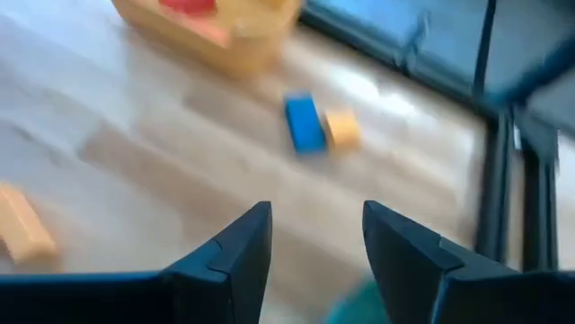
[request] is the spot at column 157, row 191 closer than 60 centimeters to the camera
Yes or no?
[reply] Yes
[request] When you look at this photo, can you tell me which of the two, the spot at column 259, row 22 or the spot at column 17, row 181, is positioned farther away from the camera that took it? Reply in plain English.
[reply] The spot at column 259, row 22 sits farther back.
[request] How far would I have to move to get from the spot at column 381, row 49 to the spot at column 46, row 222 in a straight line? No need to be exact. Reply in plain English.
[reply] The distance is about 39 centimeters.
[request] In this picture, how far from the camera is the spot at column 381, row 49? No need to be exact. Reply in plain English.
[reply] Depth: 37 centimeters.
